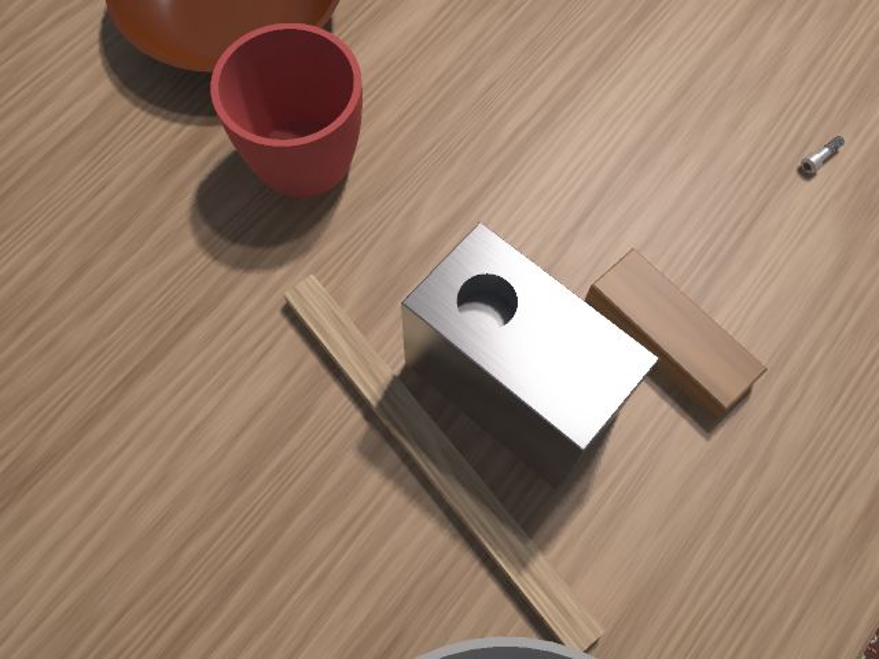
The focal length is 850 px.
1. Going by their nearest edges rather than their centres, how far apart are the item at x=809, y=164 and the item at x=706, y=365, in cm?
9.1
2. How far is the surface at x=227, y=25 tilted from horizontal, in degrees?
0
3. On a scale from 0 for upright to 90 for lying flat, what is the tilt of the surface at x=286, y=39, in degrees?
2
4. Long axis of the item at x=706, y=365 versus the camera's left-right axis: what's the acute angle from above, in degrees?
47
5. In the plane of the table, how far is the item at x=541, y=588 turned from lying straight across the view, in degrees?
51
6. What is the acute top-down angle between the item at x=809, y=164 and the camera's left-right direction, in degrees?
39
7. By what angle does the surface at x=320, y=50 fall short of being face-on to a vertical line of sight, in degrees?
87
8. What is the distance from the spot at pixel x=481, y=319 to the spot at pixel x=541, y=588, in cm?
9.6
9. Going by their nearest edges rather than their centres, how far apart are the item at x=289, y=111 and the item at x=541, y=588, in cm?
3.7
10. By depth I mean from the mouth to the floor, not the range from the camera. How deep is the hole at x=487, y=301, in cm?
1.3
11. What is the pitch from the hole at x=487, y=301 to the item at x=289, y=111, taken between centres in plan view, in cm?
12.0
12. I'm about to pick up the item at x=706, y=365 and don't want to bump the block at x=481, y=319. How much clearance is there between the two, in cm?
2.4
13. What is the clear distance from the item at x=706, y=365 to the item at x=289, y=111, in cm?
11.0
